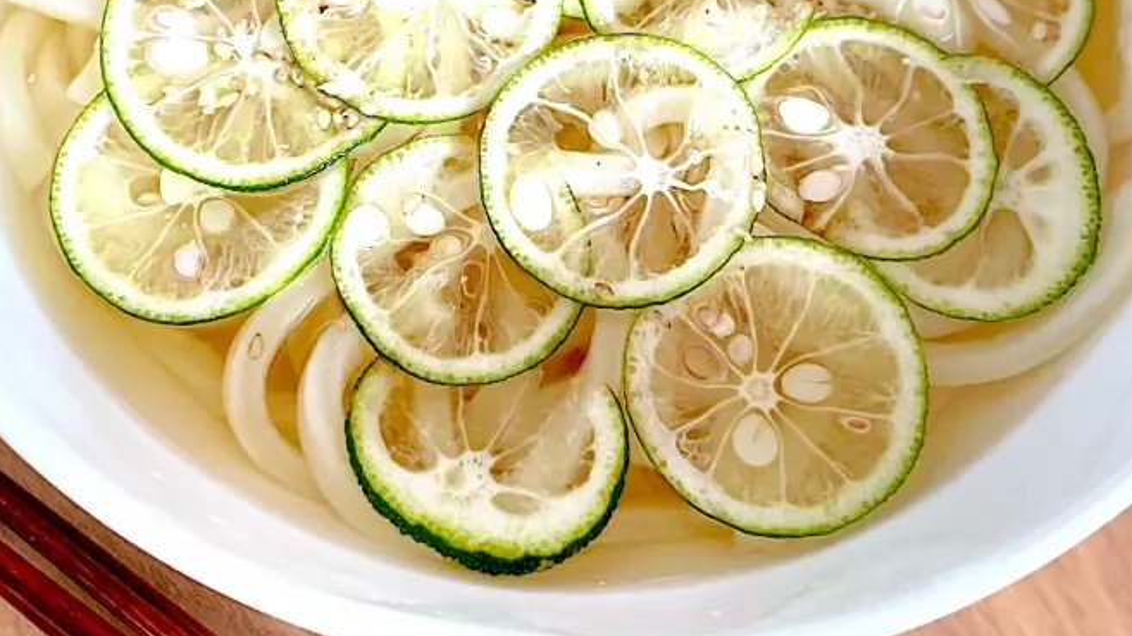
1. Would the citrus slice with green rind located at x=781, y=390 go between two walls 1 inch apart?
No
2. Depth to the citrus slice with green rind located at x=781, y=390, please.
I'd say 31.0 centimeters.
